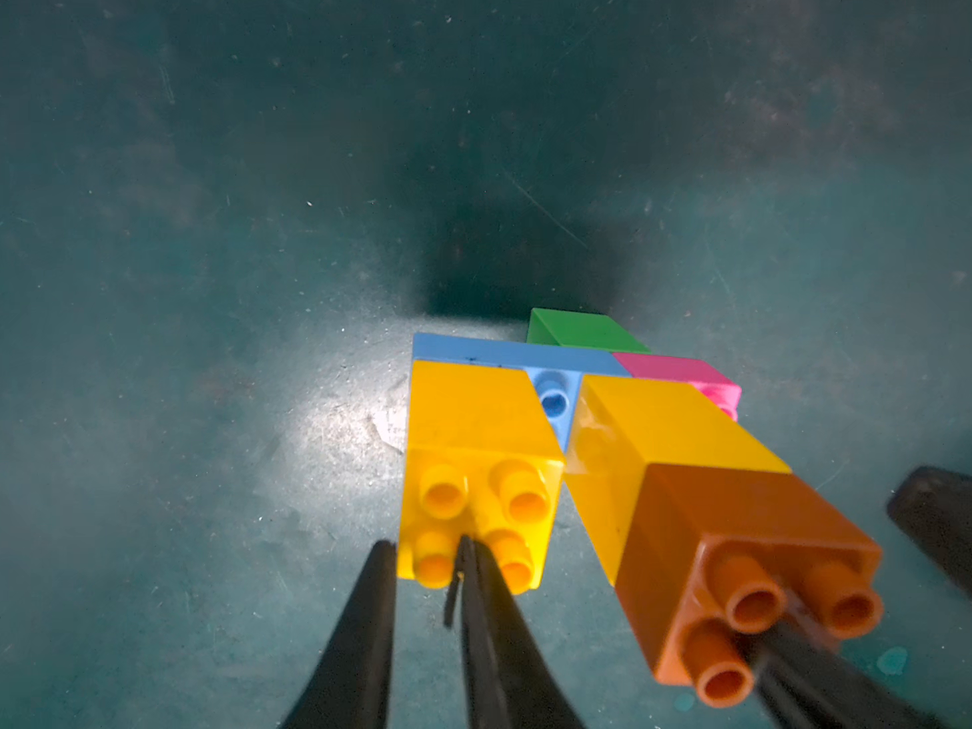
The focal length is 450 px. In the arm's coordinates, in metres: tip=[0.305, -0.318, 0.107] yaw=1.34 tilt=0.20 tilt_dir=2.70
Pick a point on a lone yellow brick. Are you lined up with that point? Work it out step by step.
Lone yellow brick: pixel (472, 427)
Where the gripper would land: (431, 573)
Error right in the image: about 0.010 m
Error up in the image: about 0.027 m
Image right, in the arm's axes = (cos(yaw), sin(yaw)) = (cos(1.34), sin(1.34)) = (0.229, 0.973)
Image up, in the arm's axes = (-sin(yaw), cos(yaw)) = (-0.973, 0.229)
Move = error right * image right + error up * image up = 0.010 * (0.229, 0.973) + 0.027 * (-0.973, 0.229) = (-0.024, 0.016) m
Target = tip + move = (0.305, -0.318) + (-0.024, 0.016) = (0.281, -0.302) m
Length of the move = sqrt((-0.024)^2 + 0.016^2) = 0.029 m
Lined up (within 0.02 m)? 0.029 >= 0.02, so no
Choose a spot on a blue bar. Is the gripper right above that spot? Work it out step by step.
Blue bar: pixel (488, 349)
Where the gripper would land: (431, 573)
Error right in the image: about 0.020 m
Error up in the image: about 0.030 m
Image right, in the arm's axes = (cos(yaw), sin(yaw)) = (cos(1.34), sin(1.34)) = (0.229, 0.973)
Image up, in the arm's axes = (-sin(yaw), cos(yaw)) = (-0.973, 0.229)
Move = error right * image right + error up * image up = 0.020 * (0.229, 0.973) + 0.030 * (-0.973, 0.229) = (-0.025, 0.026) m
Target = tip + move = (0.305, -0.318) + (-0.025, 0.026) = (0.280, -0.292) m
Length of the move = sqrt((-0.025)^2 + 0.026^2) = 0.036 m
Lined up (within 0.02 m)? 0.036 >= 0.02, so no
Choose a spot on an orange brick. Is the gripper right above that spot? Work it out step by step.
Orange brick: pixel (746, 532)
Where the gripper would land: (431, 573)
Error right in the image: about 0.051 m
Error up in the image: about 0.023 m
Image right, in the arm's axes = (cos(yaw), sin(yaw)) = (cos(1.34), sin(1.34)) = (0.229, 0.973)
Image up, in the arm's axes = (-sin(yaw), cos(yaw)) = (-0.973, 0.229)
Move = error right * image right + error up * image up = 0.051 * (0.229, 0.973) + 0.023 * (-0.973, 0.229) = (-0.011, 0.055) m
Target = tip + move = (0.305, -0.318) + (-0.011, 0.055) = (0.294, -0.263) m
Length of the move = sqrt((-0.011)^2 + 0.055^2) = 0.056 m
Lined up (within 0.02 m)? 0.056 >= 0.02, so no
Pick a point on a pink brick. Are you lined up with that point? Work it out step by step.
Pink brick: pixel (676, 371)
Where the gripper would land: (431, 573)
Error right in the image: about 0.073 m
Error up in the image: about 0.025 m
Image right, in the arm's axes = (cos(yaw), sin(yaw)) = (cos(1.34), sin(1.34)) = (0.229, 0.973)
Image up, in the arm's axes = (-sin(yaw), cos(yaw)) = (-0.973, 0.229)
Move = error right * image right + error up * image up = 0.073 * (0.229, 0.973) + 0.025 * (-0.973, 0.229) = (-0.008, 0.077) m
Target = tip + move = (0.305, -0.318) + (-0.008, 0.077) = (0.297, -0.241) m
Length of the move = sqrt((-0.008)^2 + 0.077^2) = 0.077 m
Lined up (within 0.02 m)? 0.077 >= 0.02, so no
